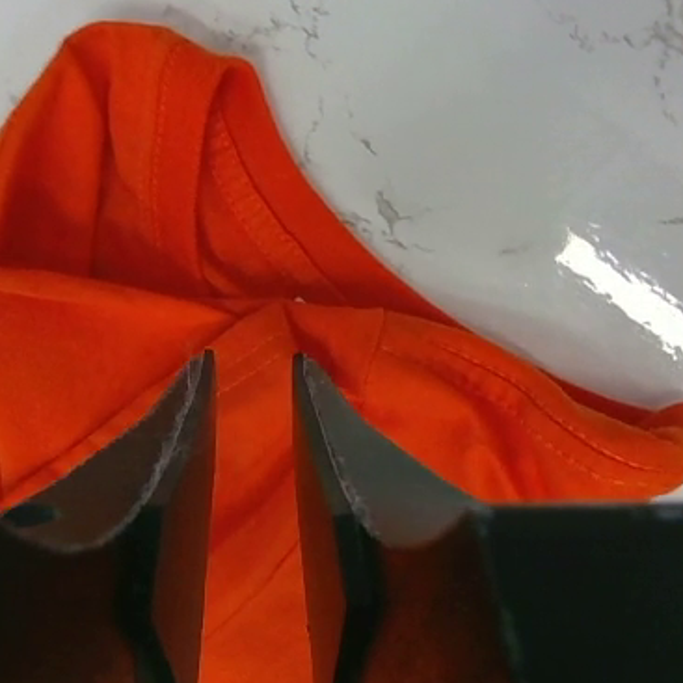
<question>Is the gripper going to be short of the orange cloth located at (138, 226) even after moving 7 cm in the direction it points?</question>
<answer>yes</answer>
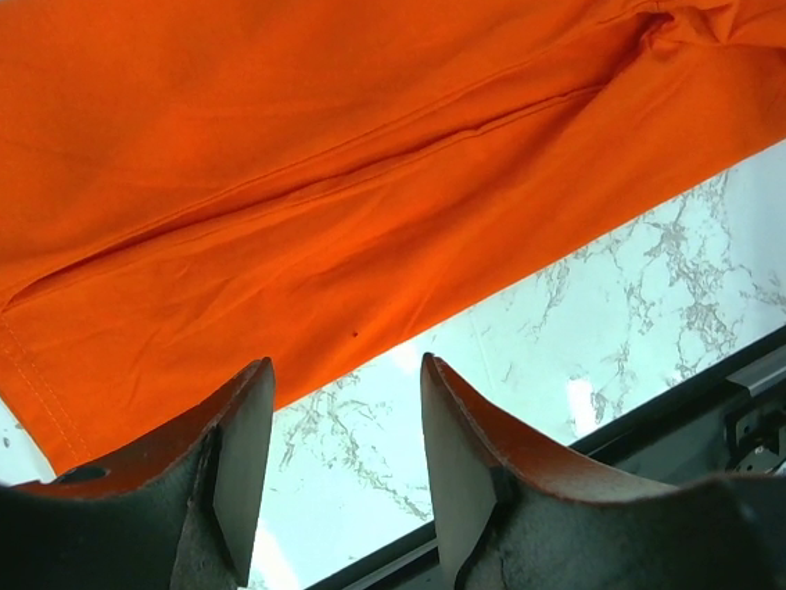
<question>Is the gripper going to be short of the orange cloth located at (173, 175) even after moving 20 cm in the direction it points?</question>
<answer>no</answer>
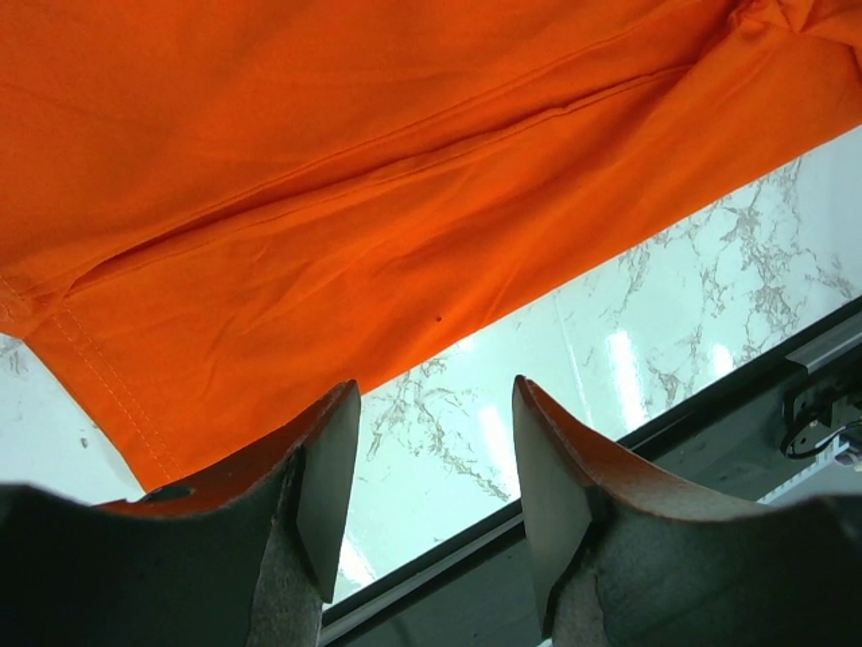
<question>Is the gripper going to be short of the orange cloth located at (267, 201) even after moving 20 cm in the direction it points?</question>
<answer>no</answer>
